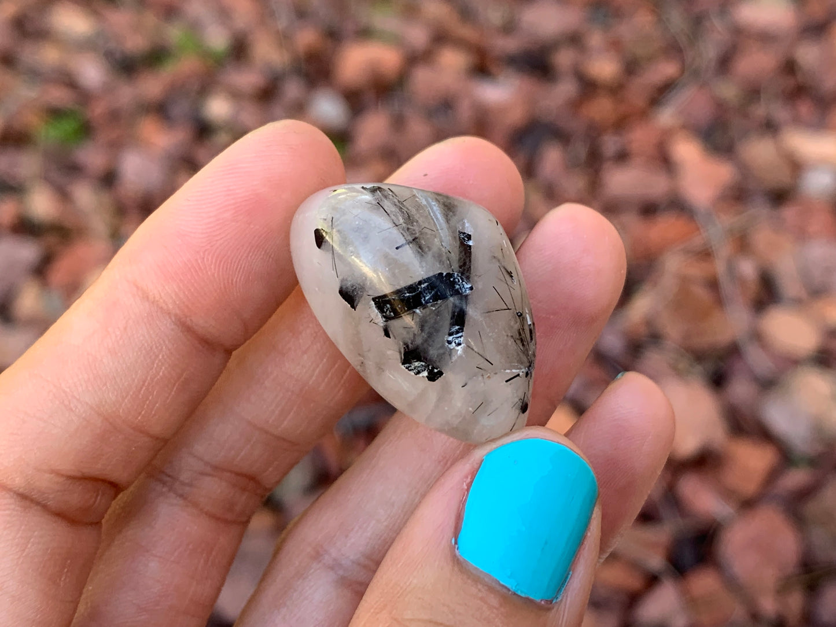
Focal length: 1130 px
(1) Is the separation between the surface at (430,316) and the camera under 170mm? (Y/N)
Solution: Y
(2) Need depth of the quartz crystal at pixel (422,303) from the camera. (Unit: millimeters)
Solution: about 106mm
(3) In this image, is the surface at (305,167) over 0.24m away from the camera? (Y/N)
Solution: N
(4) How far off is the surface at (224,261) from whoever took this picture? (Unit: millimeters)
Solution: about 114mm
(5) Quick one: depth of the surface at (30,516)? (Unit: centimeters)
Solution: about 10.7cm
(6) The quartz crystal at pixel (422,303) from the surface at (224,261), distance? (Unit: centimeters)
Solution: about 2.2cm
